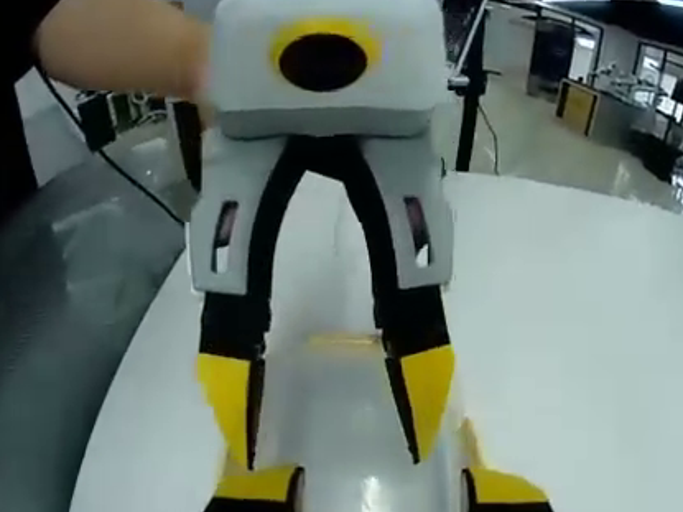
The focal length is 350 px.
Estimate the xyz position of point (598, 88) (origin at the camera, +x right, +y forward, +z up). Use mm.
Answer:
(3617, 3632, 2671)

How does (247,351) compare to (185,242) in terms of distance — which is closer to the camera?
(247,351)

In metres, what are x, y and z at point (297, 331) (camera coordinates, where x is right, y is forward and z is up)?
(-0.039, 0.294, -0.065)

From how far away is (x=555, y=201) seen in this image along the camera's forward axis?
48.9cm

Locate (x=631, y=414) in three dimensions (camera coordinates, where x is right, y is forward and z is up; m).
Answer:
(0.246, 0.195, -0.127)

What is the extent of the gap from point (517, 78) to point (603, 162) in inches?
108.14

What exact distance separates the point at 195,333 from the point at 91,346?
0.12 m

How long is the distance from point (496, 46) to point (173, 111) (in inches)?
207.11

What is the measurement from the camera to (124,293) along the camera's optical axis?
0.33 metres

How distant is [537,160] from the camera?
2693 mm

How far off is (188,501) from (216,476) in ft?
0.10

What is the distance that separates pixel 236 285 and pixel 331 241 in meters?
0.28

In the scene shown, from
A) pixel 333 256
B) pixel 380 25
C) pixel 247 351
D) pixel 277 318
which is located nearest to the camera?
pixel 380 25

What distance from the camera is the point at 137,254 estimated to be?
1.190ft

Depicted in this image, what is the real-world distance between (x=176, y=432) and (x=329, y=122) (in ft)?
0.78

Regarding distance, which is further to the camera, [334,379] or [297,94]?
[334,379]

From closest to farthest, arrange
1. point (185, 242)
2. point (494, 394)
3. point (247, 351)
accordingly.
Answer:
point (247, 351) < point (494, 394) < point (185, 242)

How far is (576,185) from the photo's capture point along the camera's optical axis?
2357mm

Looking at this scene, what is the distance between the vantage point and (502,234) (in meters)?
0.41

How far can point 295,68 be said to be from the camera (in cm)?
8.3

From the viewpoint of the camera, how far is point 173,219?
1.401 ft

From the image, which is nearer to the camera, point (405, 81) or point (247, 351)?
point (405, 81)

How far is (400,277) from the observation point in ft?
0.40
